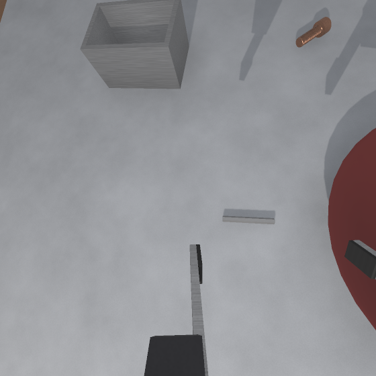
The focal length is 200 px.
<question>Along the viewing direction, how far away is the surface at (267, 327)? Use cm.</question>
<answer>16.0 cm.</answer>
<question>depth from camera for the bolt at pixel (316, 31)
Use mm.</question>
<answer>210 mm.</answer>
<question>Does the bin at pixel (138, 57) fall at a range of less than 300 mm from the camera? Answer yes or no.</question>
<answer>Yes.</answer>
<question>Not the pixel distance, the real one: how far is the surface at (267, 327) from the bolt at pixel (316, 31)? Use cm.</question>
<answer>29.6 cm.</answer>
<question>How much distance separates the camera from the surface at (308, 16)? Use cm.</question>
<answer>23.0 cm.</answer>
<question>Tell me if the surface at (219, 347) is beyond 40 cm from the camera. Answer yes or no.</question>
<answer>No.</answer>
